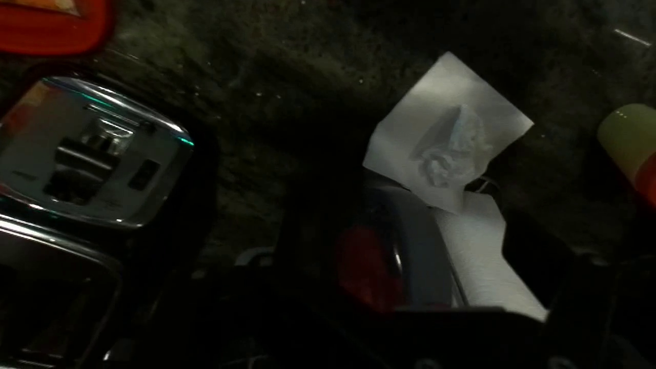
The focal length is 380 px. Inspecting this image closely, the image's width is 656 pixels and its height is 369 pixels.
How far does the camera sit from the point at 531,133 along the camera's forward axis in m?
0.438

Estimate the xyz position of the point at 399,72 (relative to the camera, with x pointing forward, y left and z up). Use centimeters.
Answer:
(38.0, -7.0, 11.5)

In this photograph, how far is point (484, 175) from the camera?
0.473 metres

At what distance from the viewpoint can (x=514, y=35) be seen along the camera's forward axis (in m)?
0.364

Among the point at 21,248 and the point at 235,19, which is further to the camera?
the point at 235,19

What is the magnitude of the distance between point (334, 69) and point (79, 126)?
0.228m

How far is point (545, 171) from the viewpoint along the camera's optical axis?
1.561 feet

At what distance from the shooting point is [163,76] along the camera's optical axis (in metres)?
0.367

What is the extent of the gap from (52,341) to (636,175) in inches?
23.44

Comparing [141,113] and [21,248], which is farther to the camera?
[141,113]

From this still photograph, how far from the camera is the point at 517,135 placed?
1.430 feet

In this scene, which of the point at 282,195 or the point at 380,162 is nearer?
the point at 380,162

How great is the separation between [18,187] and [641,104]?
0.585m

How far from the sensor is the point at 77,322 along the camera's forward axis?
1.046 feet

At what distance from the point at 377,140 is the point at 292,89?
0.108 meters

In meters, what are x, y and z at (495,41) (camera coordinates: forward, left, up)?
(0.367, -0.161, 0.141)

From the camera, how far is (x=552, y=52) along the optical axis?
0.378 metres
